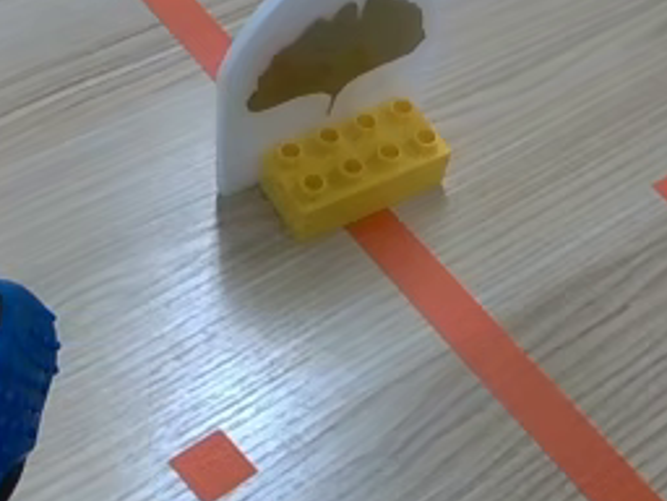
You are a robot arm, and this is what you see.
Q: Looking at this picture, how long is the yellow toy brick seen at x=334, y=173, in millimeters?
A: Best guess, 69 millimeters.
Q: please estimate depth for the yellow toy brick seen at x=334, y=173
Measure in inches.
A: The camera is 14.6 inches from the yellow toy brick seen at x=334, y=173.
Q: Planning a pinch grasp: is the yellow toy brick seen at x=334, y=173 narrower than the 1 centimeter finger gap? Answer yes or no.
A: No.
